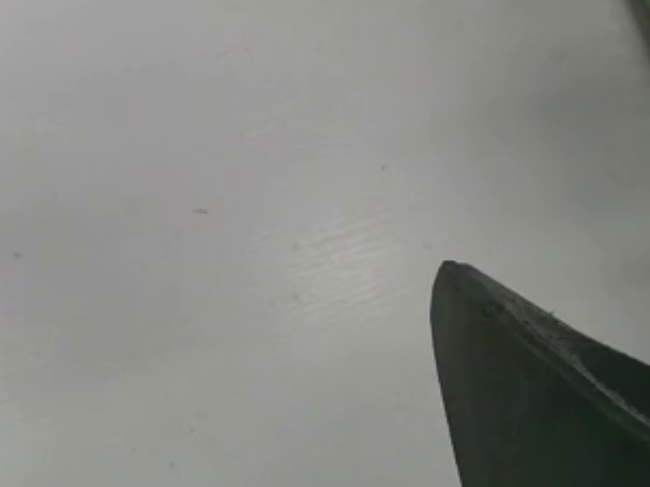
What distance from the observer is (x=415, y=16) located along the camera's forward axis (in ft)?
1.79

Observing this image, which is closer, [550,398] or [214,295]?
[550,398]

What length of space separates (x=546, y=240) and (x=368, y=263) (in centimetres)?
11.7

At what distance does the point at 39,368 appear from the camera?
38.8cm

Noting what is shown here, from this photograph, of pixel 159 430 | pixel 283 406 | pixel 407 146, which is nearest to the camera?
pixel 159 430

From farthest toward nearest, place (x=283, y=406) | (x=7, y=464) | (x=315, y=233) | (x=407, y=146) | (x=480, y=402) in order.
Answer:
(x=407, y=146), (x=315, y=233), (x=283, y=406), (x=7, y=464), (x=480, y=402)

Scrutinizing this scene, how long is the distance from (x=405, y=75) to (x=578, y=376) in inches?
17.30

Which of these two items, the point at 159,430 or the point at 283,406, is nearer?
the point at 159,430

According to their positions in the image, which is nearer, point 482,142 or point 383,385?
point 383,385

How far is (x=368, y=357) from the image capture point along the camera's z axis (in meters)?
0.46

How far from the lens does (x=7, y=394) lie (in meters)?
0.38

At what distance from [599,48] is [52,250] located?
380mm

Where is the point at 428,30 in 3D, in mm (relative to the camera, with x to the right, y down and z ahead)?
(59, -125, 544)

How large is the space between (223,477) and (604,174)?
0.30m

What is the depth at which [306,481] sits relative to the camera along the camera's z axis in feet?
1.41

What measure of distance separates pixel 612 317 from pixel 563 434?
0.47 meters

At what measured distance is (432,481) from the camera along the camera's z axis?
1.505 feet

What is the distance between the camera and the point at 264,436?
426 mm

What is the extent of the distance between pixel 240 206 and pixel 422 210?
10.5 cm

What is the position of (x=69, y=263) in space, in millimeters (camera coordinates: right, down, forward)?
(-114, 9, 407)

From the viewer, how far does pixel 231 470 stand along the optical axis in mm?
414

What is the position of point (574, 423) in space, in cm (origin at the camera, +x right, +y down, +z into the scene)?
(2.3, 1.7, 9.2)

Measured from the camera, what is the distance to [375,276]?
18.79 inches
